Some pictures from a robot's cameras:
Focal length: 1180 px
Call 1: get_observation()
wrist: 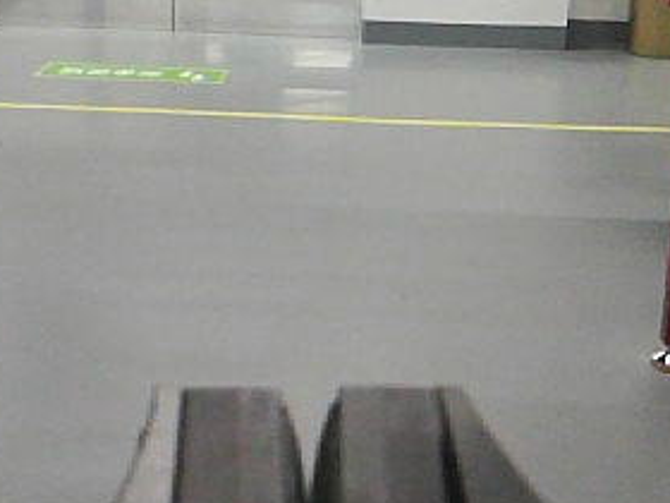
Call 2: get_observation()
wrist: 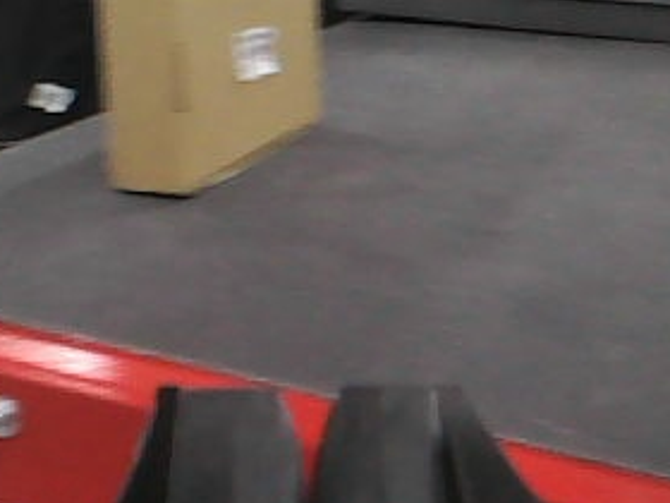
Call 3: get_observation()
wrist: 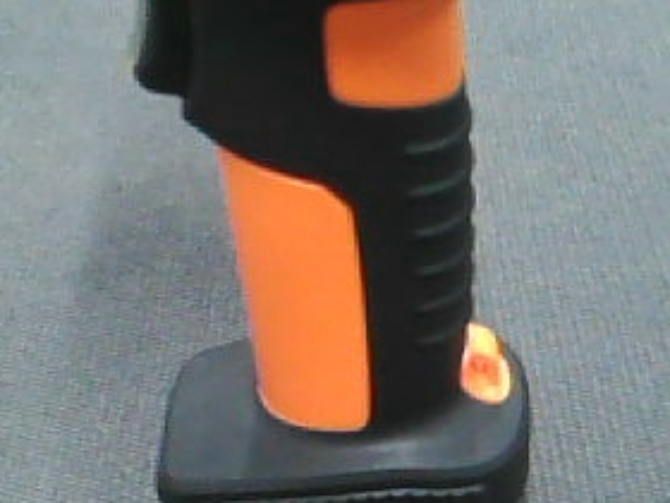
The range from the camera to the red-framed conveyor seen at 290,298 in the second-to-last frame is 61 cm.
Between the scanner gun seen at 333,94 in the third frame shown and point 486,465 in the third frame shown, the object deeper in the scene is point 486,465 in the third frame shown.
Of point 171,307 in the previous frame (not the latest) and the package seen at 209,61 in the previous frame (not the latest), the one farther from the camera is the package seen at 209,61 in the previous frame (not the latest).
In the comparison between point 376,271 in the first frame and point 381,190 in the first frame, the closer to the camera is point 376,271 in the first frame.
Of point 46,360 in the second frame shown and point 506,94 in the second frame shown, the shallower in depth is point 46,360 in the second frame shown.
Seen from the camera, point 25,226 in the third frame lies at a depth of 33 cm.
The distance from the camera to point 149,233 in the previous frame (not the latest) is 69 cm.
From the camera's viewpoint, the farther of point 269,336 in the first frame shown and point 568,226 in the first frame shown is point 568,226 in the first frame shown.
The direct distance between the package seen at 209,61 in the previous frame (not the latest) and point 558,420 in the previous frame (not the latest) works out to 38 cm.
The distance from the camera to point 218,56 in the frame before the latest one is 78 cm.
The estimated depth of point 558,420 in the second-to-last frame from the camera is 50 cm.
